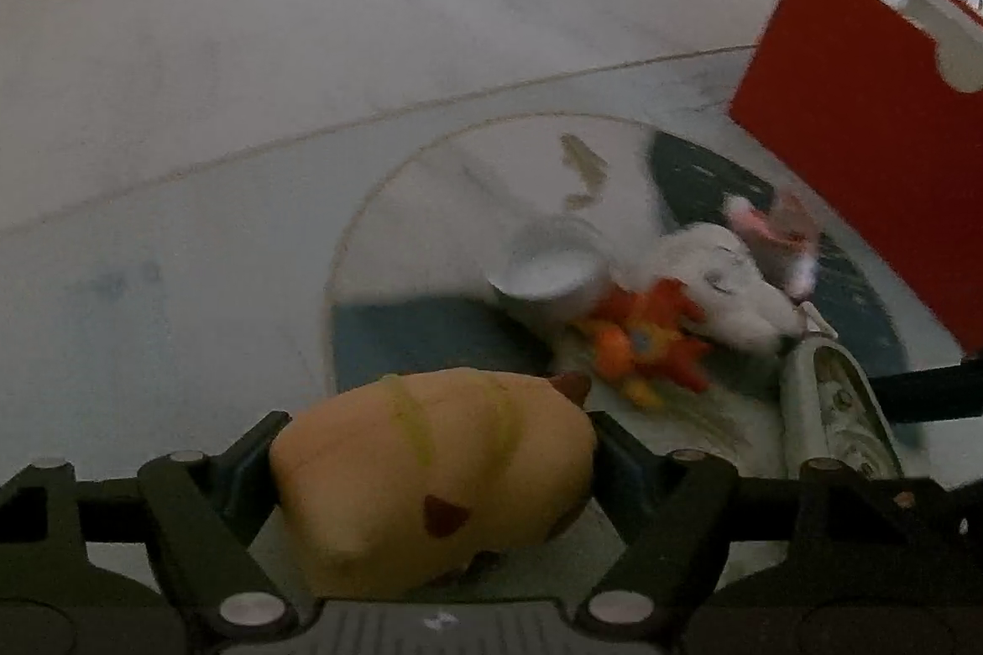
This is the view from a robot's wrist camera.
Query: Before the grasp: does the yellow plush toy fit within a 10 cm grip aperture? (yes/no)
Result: Yes
